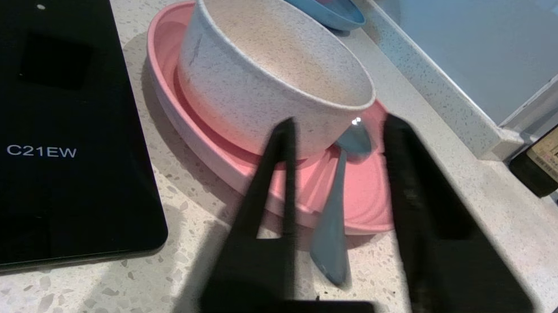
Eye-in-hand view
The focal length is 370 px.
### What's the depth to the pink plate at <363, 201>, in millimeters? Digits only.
226

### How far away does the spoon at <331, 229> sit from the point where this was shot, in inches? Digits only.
7.2

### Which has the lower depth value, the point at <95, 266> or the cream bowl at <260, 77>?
point at <95, 266>

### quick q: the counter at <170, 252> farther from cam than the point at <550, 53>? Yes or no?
No.

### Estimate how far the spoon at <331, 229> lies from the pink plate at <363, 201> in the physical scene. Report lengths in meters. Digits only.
0.051

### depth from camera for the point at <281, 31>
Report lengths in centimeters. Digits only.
26.0

